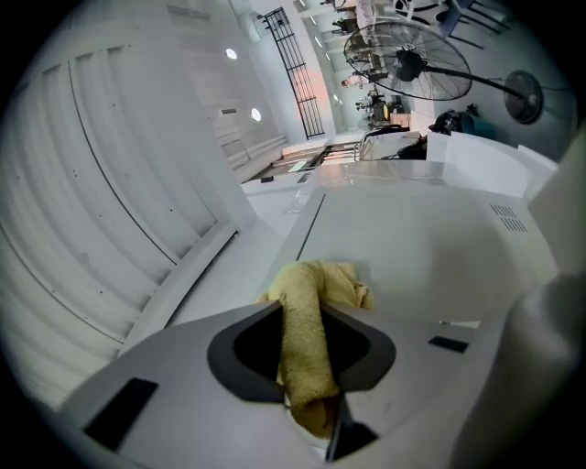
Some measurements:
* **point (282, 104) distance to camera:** 436.9 cm.
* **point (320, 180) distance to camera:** 51.6 cm.
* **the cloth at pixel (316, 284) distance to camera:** 10.7 cm.
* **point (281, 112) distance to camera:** 460.0 cm.
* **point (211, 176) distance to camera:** 80.7 cm.
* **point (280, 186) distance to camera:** 162.7 cm.
